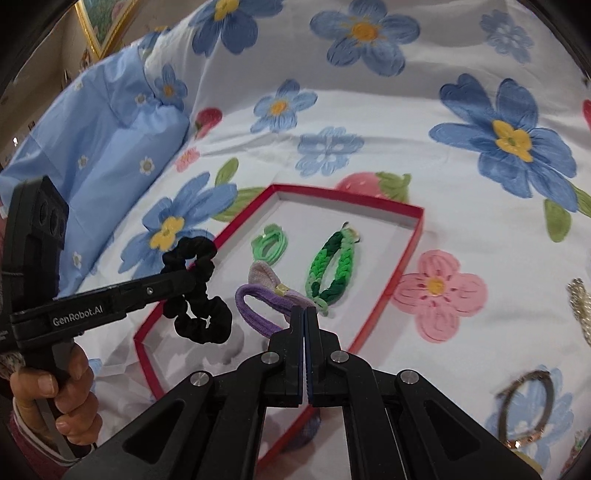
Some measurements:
Operator: What is the distance between the camera and the point at (492, 209)?
(A) 40.1 cm (B) 17.2 cm (C) 26.3 cm
Robot: (B)
Operator: Estimate the distance between the camera and the point at (144, 169).
(A) 77.6 cm (B) 47.0 cm
Robot: (B)
Operator: I want to know how far the point at (330, 317) is from the camera.
(A) 8.6 cm (B) 18.3 cm
Robot: (B)
Operator: Find the depth of the point at (165, 150).
(A) 50.3 cm (B) 5.9 cm (C) 12.1 cm (D) 24.7 cm
Robot: (A)
Operator: Measure the point at (297, 193) to the point at (390, 316), straight line.
(A) 41.5 cm (B) 19.6 cm
Robot: (B)
